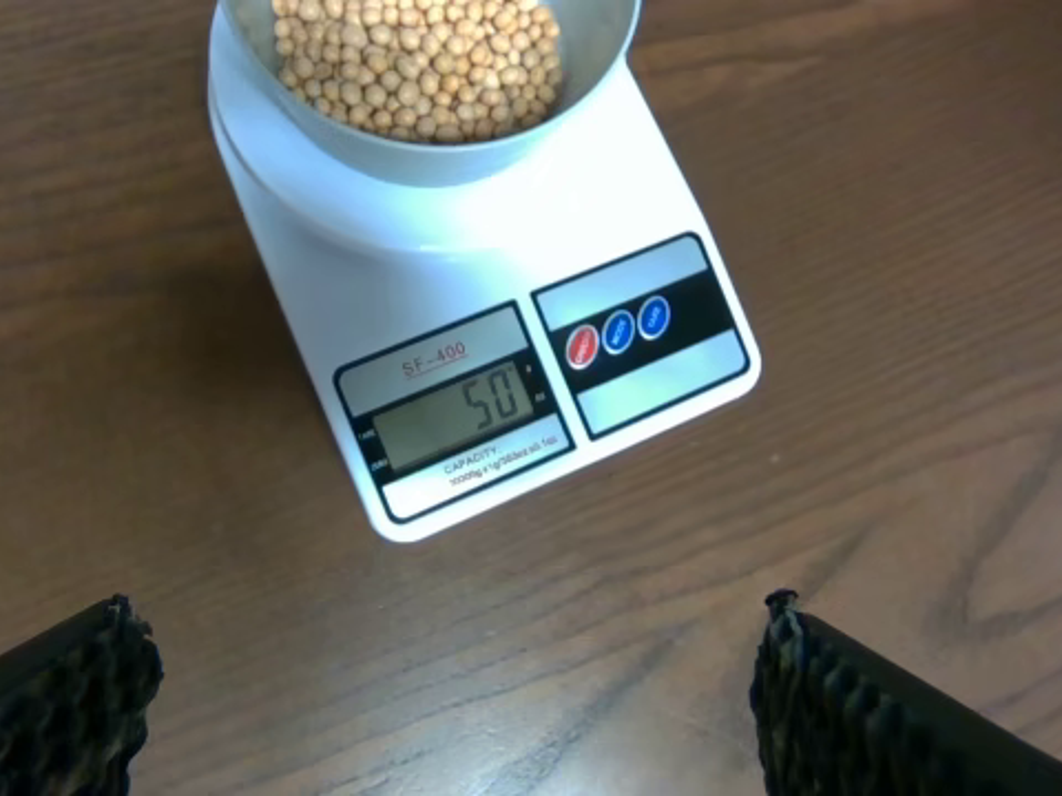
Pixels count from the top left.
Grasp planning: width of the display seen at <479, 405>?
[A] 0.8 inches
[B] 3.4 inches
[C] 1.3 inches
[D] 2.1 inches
A

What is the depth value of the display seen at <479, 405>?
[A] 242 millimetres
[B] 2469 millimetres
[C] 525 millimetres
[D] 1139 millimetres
A

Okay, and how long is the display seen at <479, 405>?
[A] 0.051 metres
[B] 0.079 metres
A

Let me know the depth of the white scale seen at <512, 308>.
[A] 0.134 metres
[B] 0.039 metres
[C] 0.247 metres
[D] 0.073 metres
C

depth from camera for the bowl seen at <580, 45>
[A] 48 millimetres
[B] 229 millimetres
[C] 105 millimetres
B

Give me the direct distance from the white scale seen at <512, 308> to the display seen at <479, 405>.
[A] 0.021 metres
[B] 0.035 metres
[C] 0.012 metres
B

